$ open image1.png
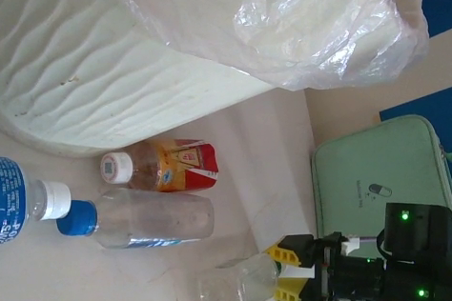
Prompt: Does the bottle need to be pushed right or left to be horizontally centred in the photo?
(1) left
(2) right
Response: 2

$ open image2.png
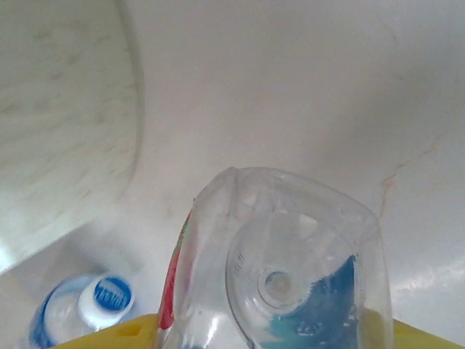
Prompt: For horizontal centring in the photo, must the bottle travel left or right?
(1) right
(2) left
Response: 1

